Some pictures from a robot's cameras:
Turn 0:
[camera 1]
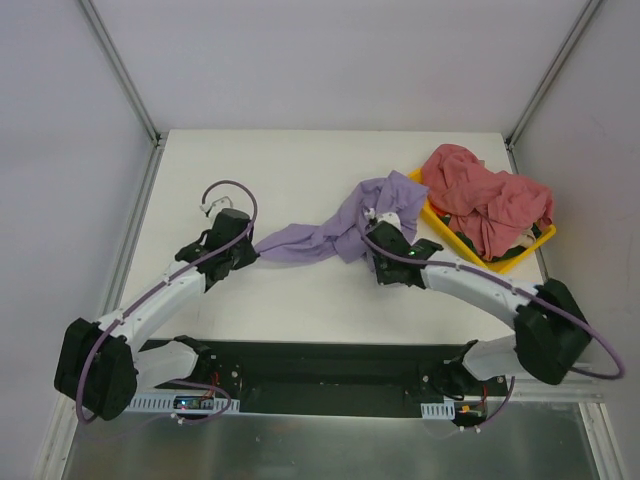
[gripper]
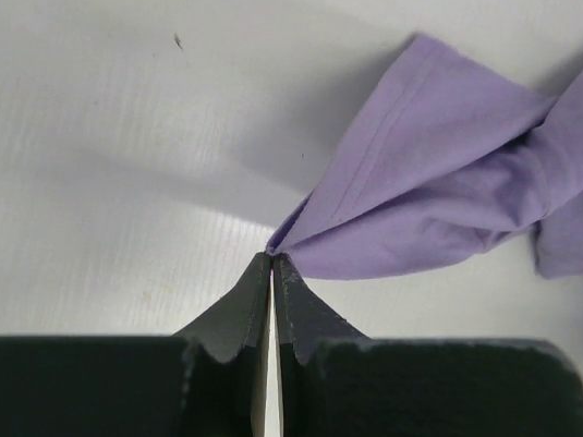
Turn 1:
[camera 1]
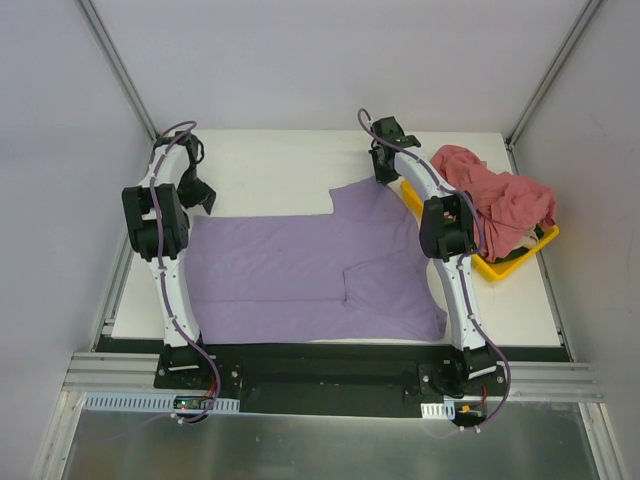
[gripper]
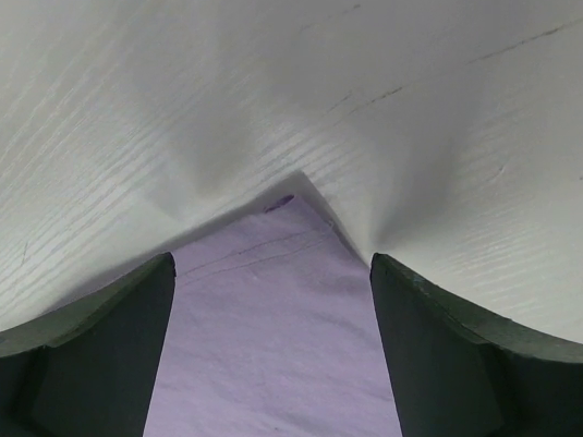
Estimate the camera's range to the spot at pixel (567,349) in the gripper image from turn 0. About 13.1 in
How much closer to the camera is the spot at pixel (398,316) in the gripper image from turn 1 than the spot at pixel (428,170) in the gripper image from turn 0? 4.8 in
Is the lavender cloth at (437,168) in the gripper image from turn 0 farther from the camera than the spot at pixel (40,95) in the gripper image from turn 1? Yes
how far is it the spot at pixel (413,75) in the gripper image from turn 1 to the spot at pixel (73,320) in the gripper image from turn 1 About 3.9 in
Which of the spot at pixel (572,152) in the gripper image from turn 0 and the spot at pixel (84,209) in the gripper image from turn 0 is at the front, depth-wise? The spot at pixel (84,209) in the gripper image from turn 0
